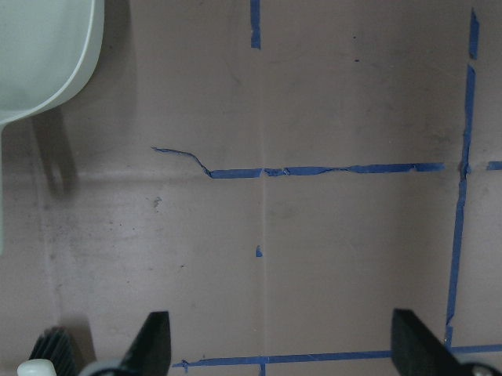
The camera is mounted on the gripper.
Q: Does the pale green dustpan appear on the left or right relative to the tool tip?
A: Left.
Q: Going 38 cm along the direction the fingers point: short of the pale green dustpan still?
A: No.
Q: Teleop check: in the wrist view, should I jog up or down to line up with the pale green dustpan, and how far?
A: Up: 18.9 cm.
